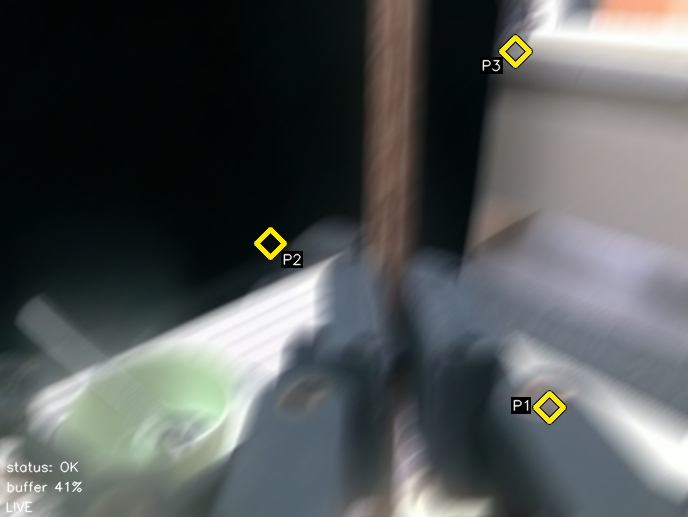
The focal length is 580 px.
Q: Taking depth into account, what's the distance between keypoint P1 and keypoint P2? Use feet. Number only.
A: 6.0
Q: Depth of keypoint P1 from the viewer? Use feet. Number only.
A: 0.2
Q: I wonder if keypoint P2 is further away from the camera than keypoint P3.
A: yes
